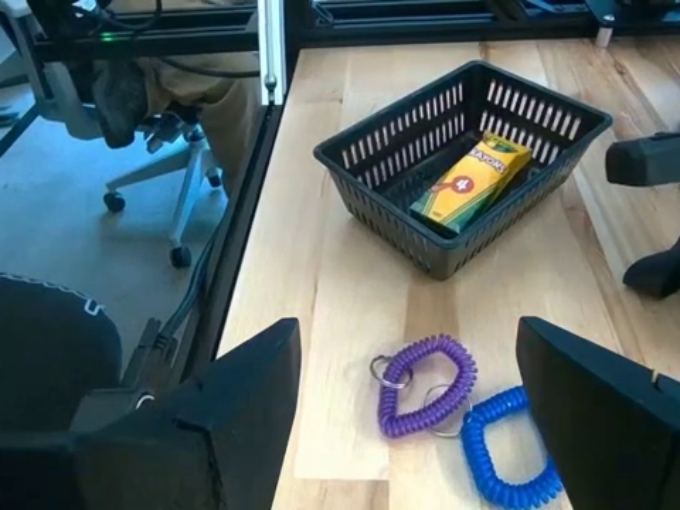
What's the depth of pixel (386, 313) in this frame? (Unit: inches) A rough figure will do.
~10 inches
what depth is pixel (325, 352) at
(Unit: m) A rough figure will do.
~0.25 meters
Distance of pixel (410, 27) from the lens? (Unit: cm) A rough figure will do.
~46 centimeters
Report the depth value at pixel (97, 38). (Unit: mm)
~513 millimeters
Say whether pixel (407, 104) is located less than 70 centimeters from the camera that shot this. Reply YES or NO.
YES
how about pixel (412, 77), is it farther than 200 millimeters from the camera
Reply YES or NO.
YES
